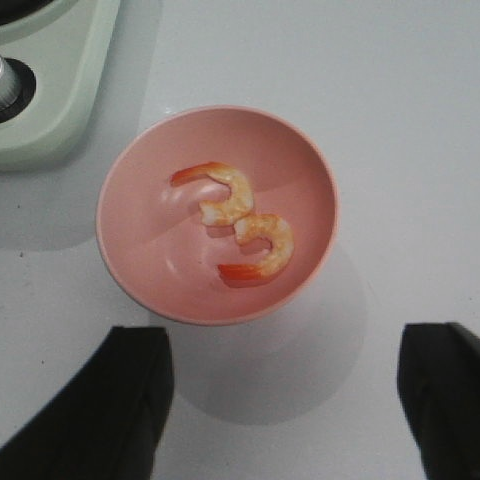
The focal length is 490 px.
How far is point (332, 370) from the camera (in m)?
0.296
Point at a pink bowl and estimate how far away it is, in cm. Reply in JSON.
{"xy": [161, 254], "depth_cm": 31.0}
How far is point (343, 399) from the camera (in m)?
0.290
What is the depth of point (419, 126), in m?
0.365
